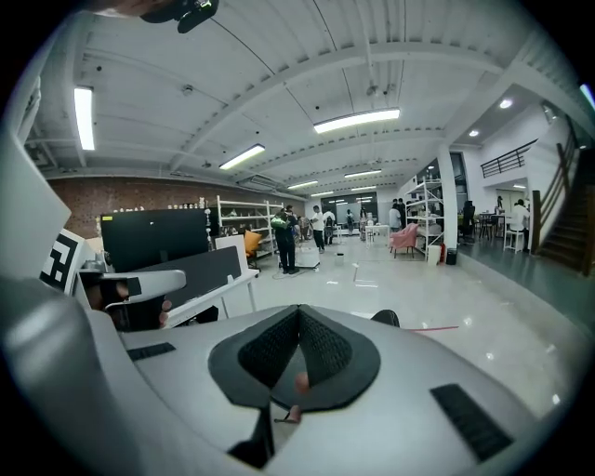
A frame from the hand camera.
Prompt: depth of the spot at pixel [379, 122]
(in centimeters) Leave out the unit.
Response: 202

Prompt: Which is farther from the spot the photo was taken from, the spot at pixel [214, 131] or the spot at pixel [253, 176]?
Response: spot at pixel [253, 176]

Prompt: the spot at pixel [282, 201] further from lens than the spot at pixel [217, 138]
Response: Yes.

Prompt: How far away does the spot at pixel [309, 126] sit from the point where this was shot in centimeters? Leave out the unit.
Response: 225

